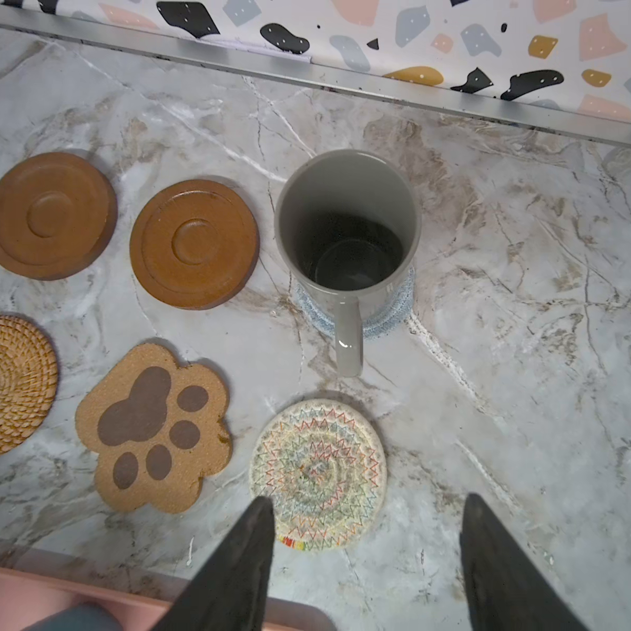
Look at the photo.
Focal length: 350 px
The real width of the wooden disc located at [51, 204] is roughly 11.3 centimeters.
The z-distance from the camera to the wooden disc located at [51, 204] is 31.4 centimeters.
